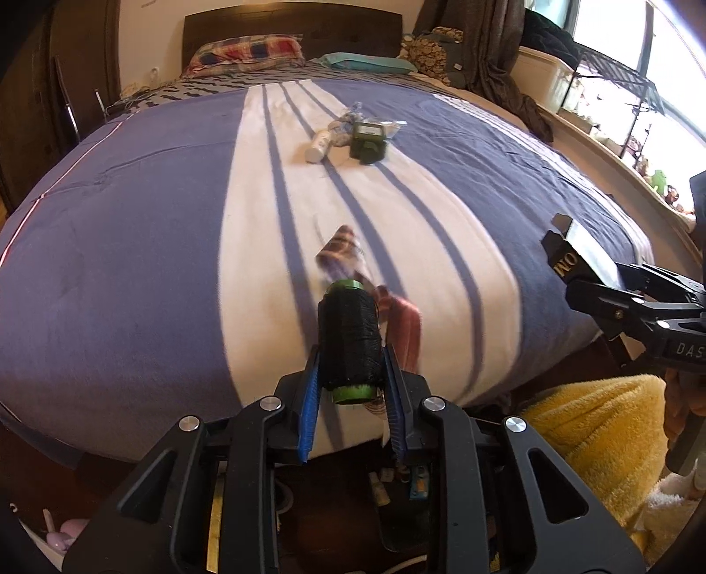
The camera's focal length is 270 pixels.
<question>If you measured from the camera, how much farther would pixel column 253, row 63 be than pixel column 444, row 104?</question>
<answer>Something like 30.4 cm.</answer>
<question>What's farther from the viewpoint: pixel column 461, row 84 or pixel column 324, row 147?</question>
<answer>That would be pixel column 461, row 84.</answer>
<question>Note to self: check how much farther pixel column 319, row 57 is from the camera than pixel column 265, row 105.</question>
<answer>By about 83.6 cm.</answer>
